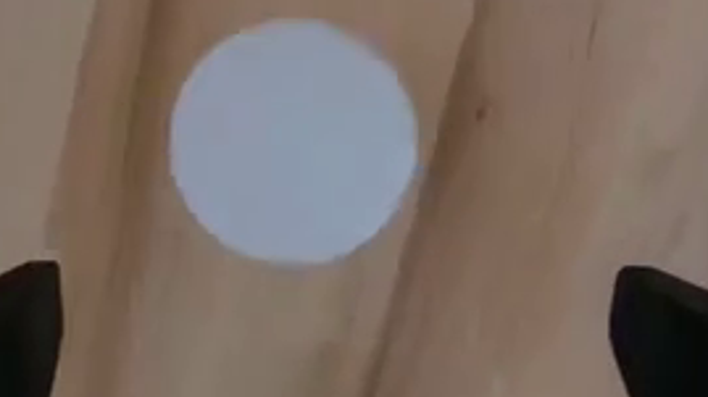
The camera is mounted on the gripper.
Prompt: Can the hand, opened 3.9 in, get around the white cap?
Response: yep

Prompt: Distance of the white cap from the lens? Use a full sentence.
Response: In this image, the depth of the white cap is roughly 6.1 in.

